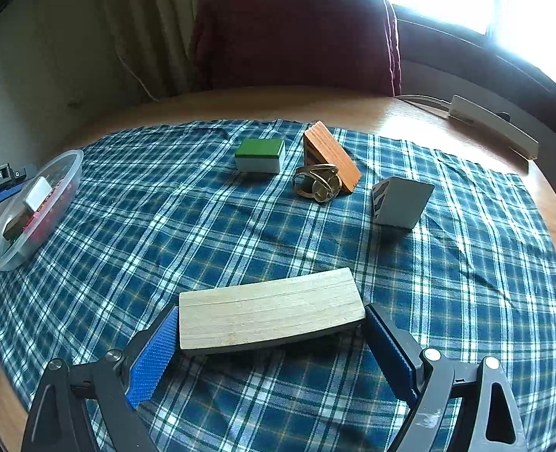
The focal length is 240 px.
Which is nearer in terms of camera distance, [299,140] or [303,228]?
[303,228]

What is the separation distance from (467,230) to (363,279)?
0.345 feet

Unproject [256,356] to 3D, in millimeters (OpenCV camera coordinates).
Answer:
(-10, 66, 106)

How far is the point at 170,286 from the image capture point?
135 mm

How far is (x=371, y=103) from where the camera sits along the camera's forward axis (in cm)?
32.0

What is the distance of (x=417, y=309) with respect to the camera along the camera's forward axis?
0.11m

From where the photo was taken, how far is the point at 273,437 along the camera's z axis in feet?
0.26

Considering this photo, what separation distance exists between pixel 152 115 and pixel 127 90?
45.4cm

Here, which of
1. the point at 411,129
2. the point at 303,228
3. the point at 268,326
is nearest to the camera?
the point at 268,326

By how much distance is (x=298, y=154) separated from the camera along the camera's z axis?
220 mm

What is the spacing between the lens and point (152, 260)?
148mm

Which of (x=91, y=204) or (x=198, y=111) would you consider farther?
(x=198, y=111)

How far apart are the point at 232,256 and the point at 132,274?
0.07 meters

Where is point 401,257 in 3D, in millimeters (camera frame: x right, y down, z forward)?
(80, 19, 137)

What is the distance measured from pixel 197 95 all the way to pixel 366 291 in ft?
1.53

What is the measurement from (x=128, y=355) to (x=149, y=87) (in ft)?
2.70

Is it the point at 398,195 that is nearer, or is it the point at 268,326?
the point at 268,326

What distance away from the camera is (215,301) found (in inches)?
4.30

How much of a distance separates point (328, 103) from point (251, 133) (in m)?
0.14

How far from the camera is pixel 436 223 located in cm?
15.1

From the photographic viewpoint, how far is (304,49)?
36.2 cm

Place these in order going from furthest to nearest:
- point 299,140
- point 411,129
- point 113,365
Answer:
1. point 411,129
2. point 299,140
3. point 113,365

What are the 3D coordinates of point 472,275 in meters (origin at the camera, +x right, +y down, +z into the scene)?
(0.135, 0.032, 0.121)
